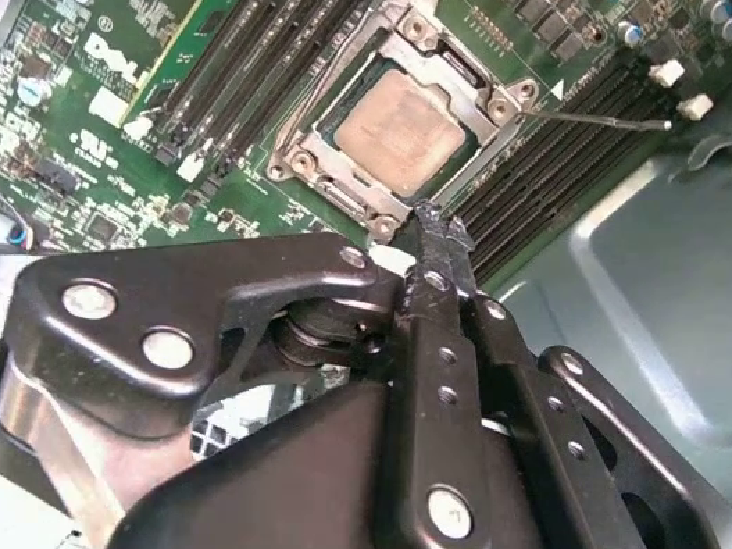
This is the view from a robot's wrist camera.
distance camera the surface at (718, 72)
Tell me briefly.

Depth: 215 millimeters.

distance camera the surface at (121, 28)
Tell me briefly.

Depth: 208 millimeters.

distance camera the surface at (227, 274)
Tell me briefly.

Depth: 89 millimeters.

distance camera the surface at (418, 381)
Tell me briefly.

Depth: 81 millimeters.

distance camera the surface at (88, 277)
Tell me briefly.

Depth: 73 millimeters.

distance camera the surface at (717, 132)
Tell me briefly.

Depth: 213 millimeters.

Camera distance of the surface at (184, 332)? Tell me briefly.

73 millimeters from the camera.

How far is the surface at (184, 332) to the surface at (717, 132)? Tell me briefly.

Around 226 millimeters.

